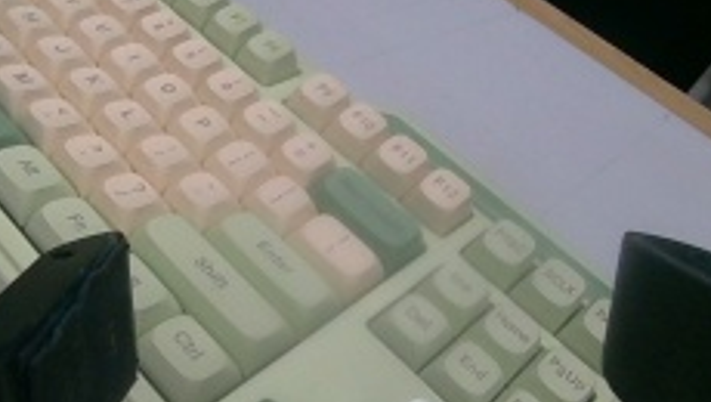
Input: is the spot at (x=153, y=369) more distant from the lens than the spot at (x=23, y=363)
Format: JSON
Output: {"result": true}
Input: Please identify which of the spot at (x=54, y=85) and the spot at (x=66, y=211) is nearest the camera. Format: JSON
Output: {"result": "spot at (x=66, y=211)"}
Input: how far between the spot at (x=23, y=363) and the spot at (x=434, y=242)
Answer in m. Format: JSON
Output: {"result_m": 0.162}
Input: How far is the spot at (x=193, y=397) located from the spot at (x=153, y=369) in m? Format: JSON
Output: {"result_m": 0.012}
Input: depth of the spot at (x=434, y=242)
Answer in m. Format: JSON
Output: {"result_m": 0.215}
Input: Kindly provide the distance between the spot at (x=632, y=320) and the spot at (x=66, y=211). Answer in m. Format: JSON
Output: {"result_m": 0.140}
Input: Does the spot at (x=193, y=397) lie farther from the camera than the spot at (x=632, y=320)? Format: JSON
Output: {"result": true}
